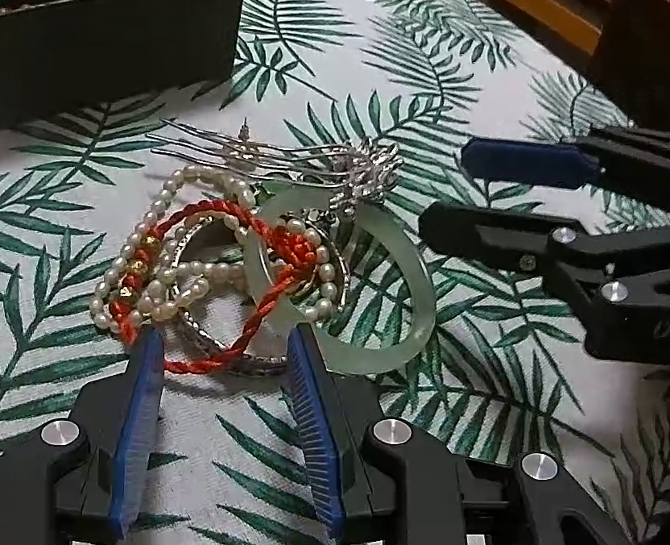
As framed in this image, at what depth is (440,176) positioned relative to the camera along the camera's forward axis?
0.23 meters

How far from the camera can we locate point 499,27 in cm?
38.2

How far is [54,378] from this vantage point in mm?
126

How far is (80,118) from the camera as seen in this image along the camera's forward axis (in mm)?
190

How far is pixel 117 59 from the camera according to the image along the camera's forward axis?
18.5 cm

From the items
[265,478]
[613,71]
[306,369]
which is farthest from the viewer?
[613,71]

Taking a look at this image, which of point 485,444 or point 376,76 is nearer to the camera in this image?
point 485,444

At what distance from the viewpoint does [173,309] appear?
0.14 metres

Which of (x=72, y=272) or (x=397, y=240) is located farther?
(x=397, y=240)

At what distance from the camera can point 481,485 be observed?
7.6cm

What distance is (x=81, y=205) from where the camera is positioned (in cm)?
16.4

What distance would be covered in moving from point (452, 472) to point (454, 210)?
0.10m

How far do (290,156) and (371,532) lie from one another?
0.17m

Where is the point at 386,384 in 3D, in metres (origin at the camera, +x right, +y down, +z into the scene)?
(0.018, 0.036, 0.158)

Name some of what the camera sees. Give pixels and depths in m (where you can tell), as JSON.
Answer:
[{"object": "red cord bracelet", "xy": [282, 247]}, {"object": "pearl strand", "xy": [149, 247]}, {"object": "silver hairpin", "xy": [310, 159], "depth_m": 0.210}, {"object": "pale jade bangle", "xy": [399, 304]}, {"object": "open black box", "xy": [101, 22], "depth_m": 0.165}]

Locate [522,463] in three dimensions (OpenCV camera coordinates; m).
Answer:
(0.032, 0.032, 0.075)

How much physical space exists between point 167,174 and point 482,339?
5.41 inches

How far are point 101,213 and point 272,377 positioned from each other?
86 mm
